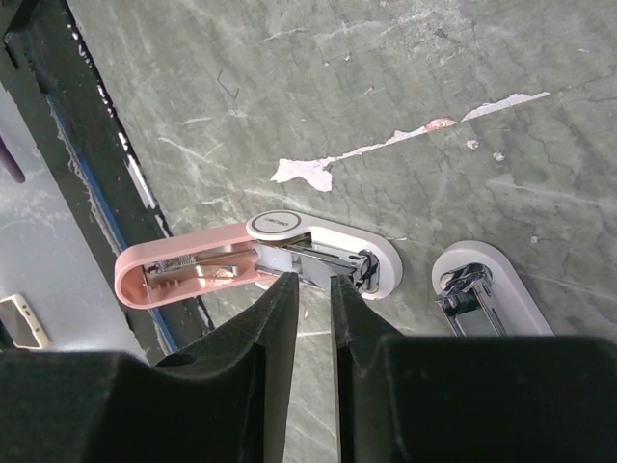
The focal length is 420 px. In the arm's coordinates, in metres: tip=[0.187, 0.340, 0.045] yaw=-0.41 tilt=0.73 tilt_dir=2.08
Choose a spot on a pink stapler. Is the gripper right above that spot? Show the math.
Pink stapler: at (174, 269)
Where the gripper would land: (349, 256)
Error right in the picture ≈ -0.057 m
Error up in the picture ≈ -0.005 m
Picture right, in the arm's axes = (cos(yaw), sin(yaw)) = (cos(-0.41), sin(-0.41)) = (0.917, -0.399)
Picture up, in the arm's axes = (-sin(yaw), cos(yaw)) = (0.399, 0.917)
Move = error right × picture right + error up × picture up = -0.057 × (0.917, -0.399) + (-0.005) × (0.399, 0.917) = (-0.054, 0.018) m
New position = tip + move = (0.187, 0.340) + (-0.054, 0.018) = (0.133, 0.358) m
Length of the move = √((-0.054)² + 0.018²) = 0.057 m
Lined up (within 0.02 m)? 0.057 ≥ 0.02, so no
